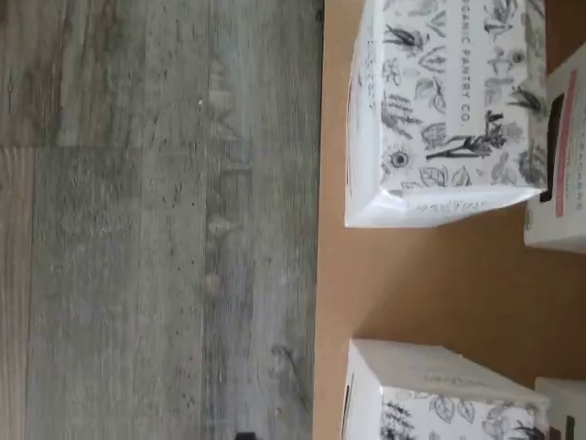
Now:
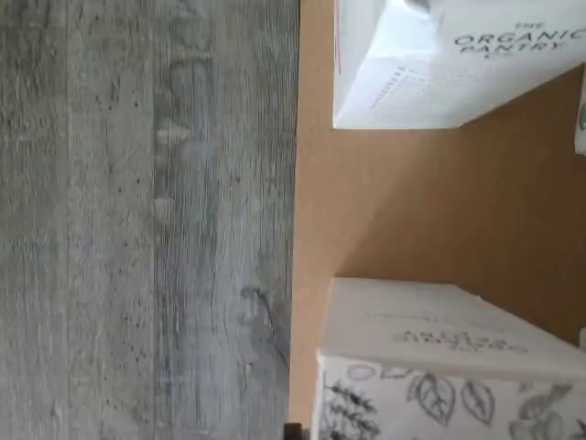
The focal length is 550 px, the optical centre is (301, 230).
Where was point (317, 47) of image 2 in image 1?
[332, 169]
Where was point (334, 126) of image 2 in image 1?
[346, 225]
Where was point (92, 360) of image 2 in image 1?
[152, 406]
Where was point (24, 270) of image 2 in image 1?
[101, 333]
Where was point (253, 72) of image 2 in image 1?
[282, 179]
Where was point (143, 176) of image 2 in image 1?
[196, 258]
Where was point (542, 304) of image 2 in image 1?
[503, 359]
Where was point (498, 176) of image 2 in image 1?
[467, 262]
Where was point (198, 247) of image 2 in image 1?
[238, 313]
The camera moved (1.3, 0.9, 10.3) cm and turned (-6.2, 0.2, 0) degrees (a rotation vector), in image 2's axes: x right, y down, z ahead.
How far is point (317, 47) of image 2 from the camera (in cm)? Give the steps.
In image 1: (332, 169)
Lens distortion: small
With the camera's turn undone = (332, 169) rotated by (6.2, -0.2, 0) degrees = (331, 108)
Shift in y = 108 - 47 = 61 px
Pixels from centre = 108 - 230 = -122 px
Depth = (focal length * move down - pixels from centre * move ahead) / shift = (550 * 0.9 - (-122) * 10.3) / 61 = (495 - (-1256.6)) / 61 = 1751.6 / 61 = 28.7 cm
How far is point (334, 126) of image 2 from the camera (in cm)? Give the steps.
In image 1: (346, 225)
Lens distortion: small
With the camera's turn undone = (346, 225) rotated by (6.2, -0.2, 0) degrees = (344, 165)
Shift in y = 165 - 126 = 39 px
Pixels from centre = 165 - 230 = -65 px
Depth = (focal length * move down - pixels from centre * move ahead) / shift = (550 * 0.9 - (-65) * 10.3) / 39 = (495 - (-669.5)) / 39 = 1164.5 / 39 = 29.9 cm
